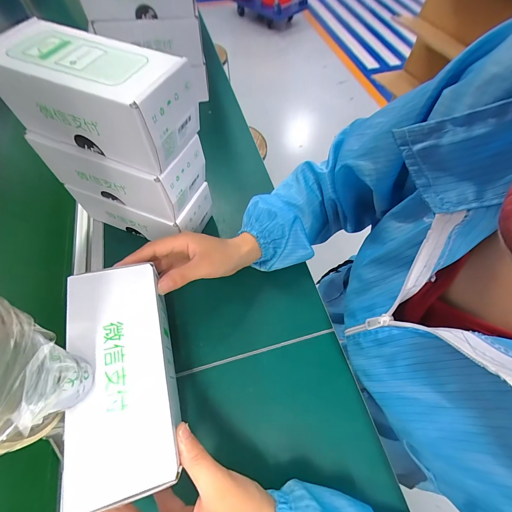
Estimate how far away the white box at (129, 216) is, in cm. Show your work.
Endpoints: (77, 202), (211, 199)
Physical size ~ 20.4 cm
Apparent size = sqrt((211 - 77)**2 + (202 - 199)**2) = 134 px
Focal length ~ 260 px
Depth = focal length * physical size / apparent size = 260 * 20.4 / 134 = 39.6 cm
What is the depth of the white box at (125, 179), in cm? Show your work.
Endpoints: (30, 145), (202, 149)
Physical size ~ 21.9 cm
Apparent size = sqrt((202 - 30)**2 + (149 - 145)**2) = 172 px
Depth = focal length * physical size / apparent size = 260 * 21.9 / 172 = 33.1 cm
